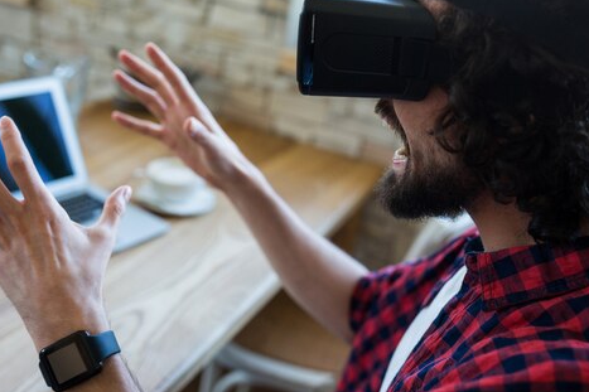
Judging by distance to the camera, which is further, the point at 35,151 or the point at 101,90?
the point at 101,90

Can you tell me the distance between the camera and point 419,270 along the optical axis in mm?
1177

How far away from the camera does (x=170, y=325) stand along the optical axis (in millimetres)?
1133

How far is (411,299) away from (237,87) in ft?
3.81

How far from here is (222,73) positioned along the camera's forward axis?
2.15 m

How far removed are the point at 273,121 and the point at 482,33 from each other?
135 centimetres

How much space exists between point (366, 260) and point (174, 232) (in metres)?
0.89

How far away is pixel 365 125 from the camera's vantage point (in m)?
2.02

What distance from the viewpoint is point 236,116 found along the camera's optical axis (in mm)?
2161

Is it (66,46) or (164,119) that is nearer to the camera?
(164,119)

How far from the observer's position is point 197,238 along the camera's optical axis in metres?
1.42

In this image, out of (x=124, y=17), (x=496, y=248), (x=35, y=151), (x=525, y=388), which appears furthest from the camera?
(x=124, y=17)

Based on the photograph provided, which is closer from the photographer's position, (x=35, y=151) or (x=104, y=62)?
(x=35, y=151)

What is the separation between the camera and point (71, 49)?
7.88ft

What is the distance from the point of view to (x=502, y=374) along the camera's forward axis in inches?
29.0

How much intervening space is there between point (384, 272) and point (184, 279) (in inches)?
14.3

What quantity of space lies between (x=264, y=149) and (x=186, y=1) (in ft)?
1.77

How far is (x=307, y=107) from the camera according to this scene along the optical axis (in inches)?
81.5

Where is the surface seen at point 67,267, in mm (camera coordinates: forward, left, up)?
(839, 275, -87)

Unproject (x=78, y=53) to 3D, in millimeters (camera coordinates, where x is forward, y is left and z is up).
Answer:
(2386, 749, 495)

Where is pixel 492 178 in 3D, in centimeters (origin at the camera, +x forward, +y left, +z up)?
(86, -24, 2)

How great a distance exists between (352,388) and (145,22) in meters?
1.48

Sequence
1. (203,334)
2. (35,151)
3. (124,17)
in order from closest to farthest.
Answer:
(203,334)
(35,151)
(124,17)
